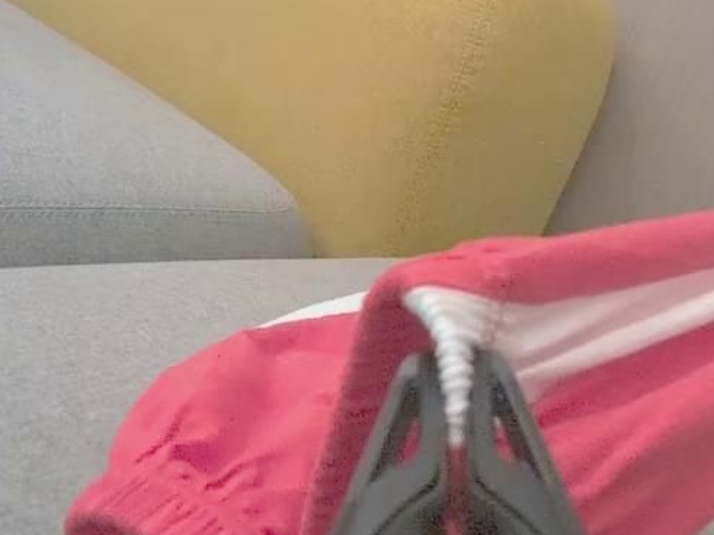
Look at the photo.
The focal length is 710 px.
3D distance between the surface at <67, 385> and the surface at <409, 156> ... 51.7 cm.
the surface at <111, 153>–the surface at <223, 10> distance ... 37.0 cm.
the surface at <18, 128> → the surface at <325, 137> length ... 30.9 cm.
